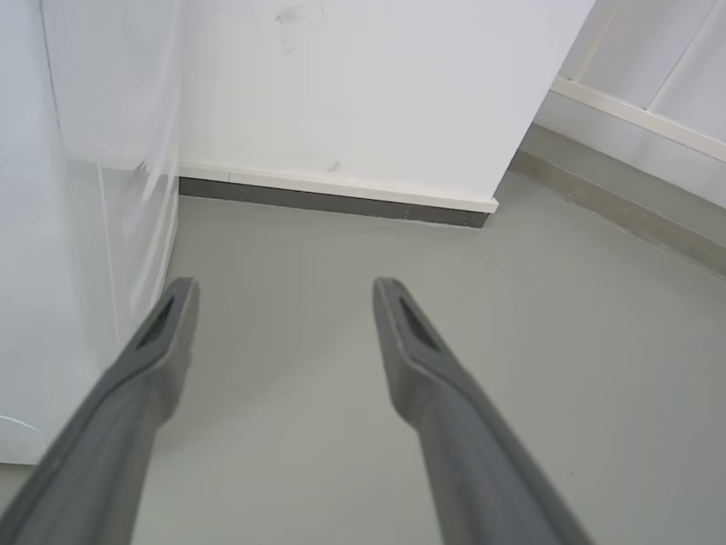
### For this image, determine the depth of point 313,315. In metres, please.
0.734 m from the camera.

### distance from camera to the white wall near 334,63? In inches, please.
30.7 in.

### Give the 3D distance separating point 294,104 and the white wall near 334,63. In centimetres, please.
I get 10.1 cm.

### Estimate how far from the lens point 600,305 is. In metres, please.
Point 600,305 sits about 0.973 m away.

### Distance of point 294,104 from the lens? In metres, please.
Approximately 0.814 m.

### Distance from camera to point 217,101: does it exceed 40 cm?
Yes.

